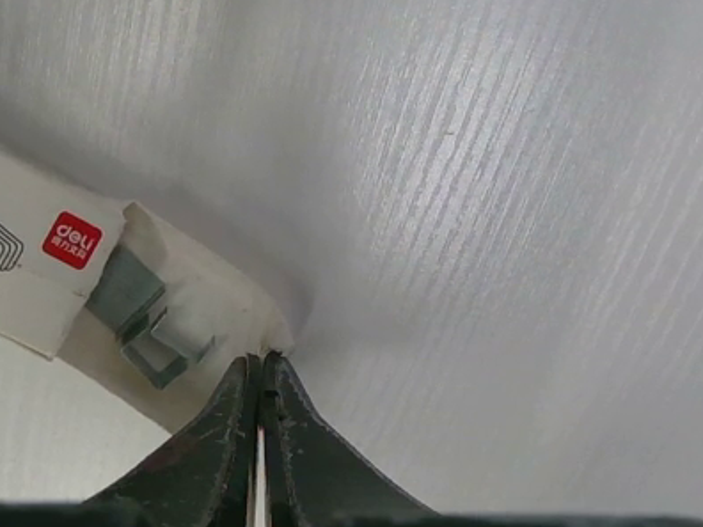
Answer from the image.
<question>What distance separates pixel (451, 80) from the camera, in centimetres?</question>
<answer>It's roughly 13.4 cm from the lens.</answer>
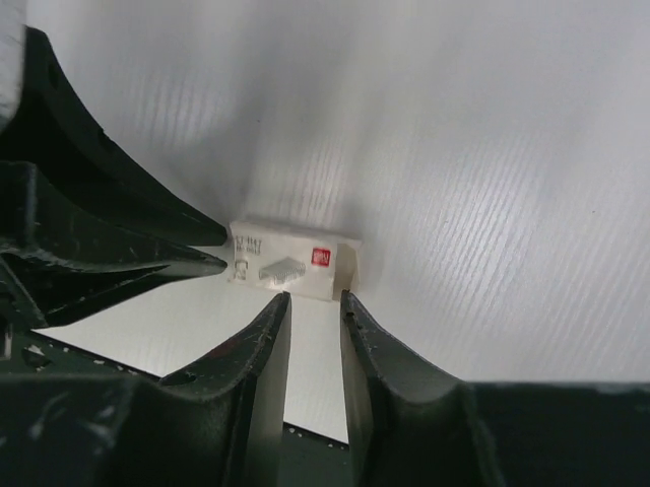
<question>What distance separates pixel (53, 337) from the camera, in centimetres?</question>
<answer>It's roughly 24.2 cm from the lens.</answer>
